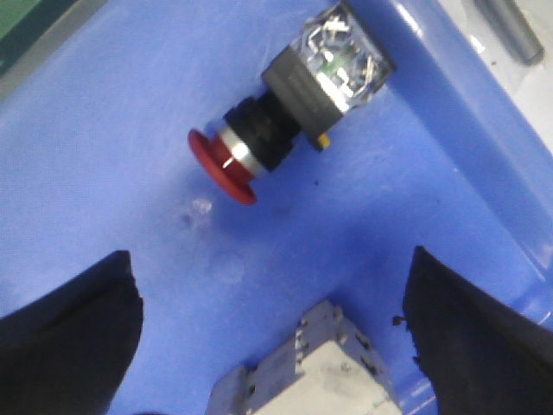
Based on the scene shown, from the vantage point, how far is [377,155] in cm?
19.3

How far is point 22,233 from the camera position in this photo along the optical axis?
0.693ft

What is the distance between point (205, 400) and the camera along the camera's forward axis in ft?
0.698

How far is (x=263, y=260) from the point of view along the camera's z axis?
20.1 centimetres

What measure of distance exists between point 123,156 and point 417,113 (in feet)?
0.449

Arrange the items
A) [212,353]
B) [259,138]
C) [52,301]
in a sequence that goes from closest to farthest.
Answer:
[52,301] < [259,138] < [212,353]

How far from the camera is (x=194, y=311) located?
207 mm

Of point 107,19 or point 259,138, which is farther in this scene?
point 107,19

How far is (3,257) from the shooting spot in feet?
0.702

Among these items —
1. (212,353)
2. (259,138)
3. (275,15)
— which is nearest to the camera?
(259,138)

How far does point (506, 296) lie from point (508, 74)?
101 mm

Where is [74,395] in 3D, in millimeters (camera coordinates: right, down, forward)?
(-38, 39, 80)

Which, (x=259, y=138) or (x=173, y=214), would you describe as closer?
(x=259, y=138)

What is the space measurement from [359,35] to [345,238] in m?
0.089

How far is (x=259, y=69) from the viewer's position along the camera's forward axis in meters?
0.191

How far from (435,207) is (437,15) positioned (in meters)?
0.083

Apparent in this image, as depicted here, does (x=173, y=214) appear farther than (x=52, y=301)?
Yes

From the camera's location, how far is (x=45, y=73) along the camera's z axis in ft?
0.651

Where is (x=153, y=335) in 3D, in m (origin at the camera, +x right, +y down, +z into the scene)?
(-0.061, 0.073, 0.211)

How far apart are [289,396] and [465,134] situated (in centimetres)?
12.7

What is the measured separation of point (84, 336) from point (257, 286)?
0.126 meters

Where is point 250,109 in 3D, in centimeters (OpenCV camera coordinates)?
(-1.0, -3.0, 16.3)

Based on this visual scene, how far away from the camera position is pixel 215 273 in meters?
0.205
